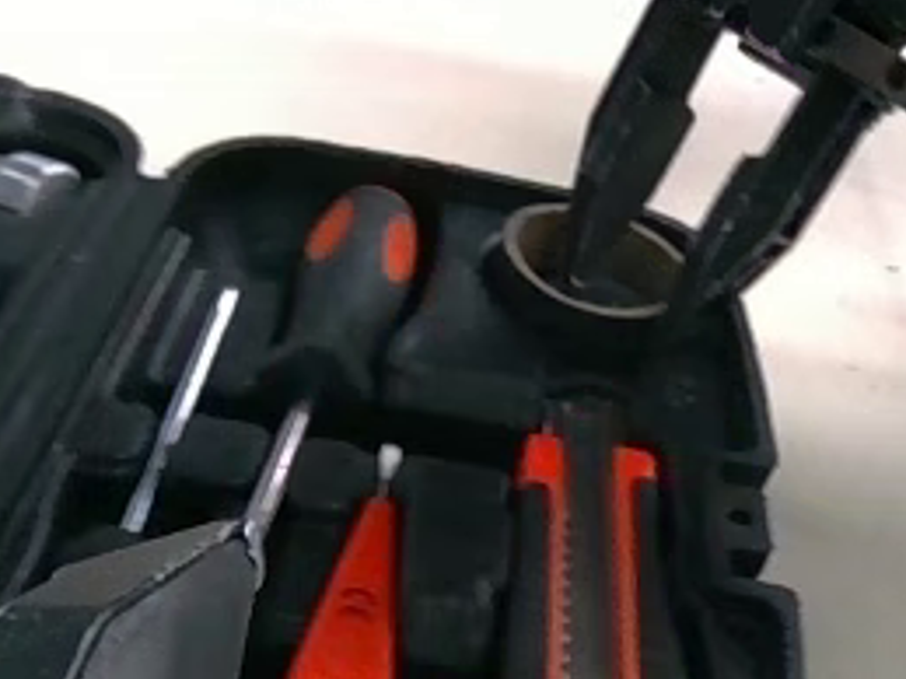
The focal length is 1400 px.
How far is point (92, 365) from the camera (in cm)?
26.8
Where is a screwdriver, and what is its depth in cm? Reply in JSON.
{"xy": [358, 253], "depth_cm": 31.4}
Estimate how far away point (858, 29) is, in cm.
26.0
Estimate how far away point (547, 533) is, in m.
0.262
